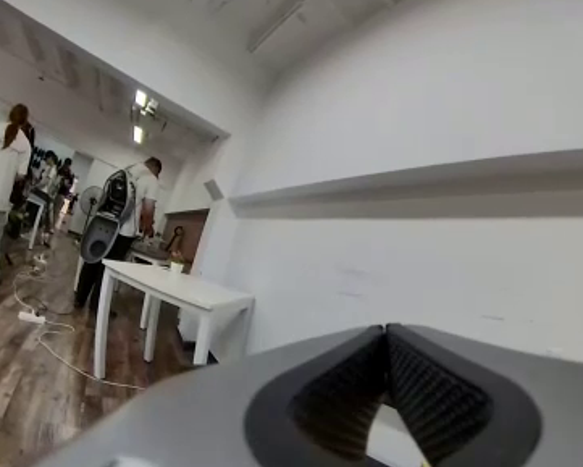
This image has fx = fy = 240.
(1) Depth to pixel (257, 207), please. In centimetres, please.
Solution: About 219.3 cm
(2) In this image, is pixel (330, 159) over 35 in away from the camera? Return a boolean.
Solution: True
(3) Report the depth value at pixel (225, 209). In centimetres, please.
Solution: About 247.4 cm
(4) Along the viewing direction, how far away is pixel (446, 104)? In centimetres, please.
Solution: About 72.9 cm
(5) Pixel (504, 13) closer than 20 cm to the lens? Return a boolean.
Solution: False
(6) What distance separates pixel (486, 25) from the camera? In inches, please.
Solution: About 24.5 in
